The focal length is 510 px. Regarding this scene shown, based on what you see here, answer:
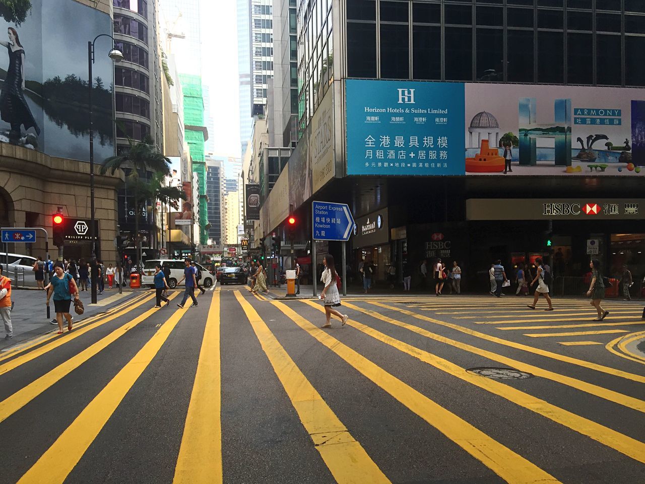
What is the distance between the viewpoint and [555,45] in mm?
27172

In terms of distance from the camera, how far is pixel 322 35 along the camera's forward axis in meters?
29.5

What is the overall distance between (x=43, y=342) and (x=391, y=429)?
32.1 ft

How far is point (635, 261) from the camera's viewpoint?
105 feet

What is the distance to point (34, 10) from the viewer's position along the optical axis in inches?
1436

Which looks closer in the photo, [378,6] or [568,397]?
[568,397]

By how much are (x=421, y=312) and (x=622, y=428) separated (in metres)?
10.5

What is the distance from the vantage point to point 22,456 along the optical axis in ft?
15.3

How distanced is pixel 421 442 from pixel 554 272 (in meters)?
30.7

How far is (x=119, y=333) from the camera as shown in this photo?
41.9 feet

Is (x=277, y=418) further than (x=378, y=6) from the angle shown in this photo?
No

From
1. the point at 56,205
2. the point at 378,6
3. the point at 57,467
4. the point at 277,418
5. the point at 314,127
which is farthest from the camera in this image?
the point at 56,205

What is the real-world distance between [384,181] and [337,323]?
14259 mm

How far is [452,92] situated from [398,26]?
439 centimetres

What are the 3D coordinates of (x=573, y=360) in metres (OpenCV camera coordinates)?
(4.25, 2.01, 8.62)

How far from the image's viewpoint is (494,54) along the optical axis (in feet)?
87.1

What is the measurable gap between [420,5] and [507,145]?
8487 millimetres

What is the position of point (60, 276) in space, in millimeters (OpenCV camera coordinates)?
(-6702, 882, 13008)

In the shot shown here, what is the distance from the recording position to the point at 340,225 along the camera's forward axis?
2388cm

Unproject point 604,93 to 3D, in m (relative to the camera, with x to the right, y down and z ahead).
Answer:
(15.08, -7.95, 27.17)

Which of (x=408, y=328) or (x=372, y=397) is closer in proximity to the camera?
(x=372, y=397)

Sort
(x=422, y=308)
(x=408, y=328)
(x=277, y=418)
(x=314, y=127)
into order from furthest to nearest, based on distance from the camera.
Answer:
(x=314, y=127) → (x=422, y=308) → (x=408, y=328) → (x=277, y=418)

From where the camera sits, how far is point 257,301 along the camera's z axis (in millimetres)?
21375
